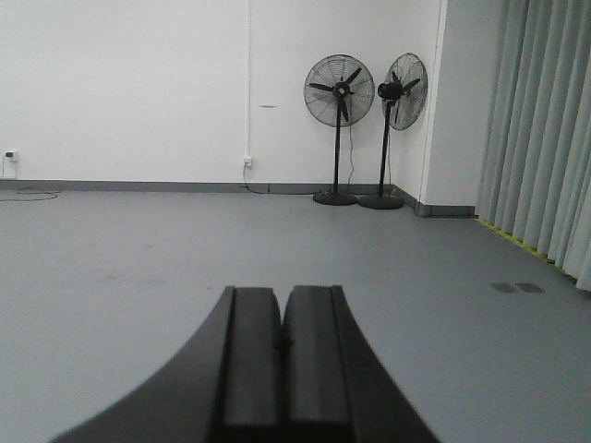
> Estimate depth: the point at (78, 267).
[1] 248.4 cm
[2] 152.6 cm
1
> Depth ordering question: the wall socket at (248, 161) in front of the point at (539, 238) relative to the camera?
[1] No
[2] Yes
1
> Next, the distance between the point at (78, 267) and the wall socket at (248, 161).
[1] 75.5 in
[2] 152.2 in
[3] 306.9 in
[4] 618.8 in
1
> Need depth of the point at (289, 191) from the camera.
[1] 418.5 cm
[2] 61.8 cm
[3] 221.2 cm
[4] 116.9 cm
1
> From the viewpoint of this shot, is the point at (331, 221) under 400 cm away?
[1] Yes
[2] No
1
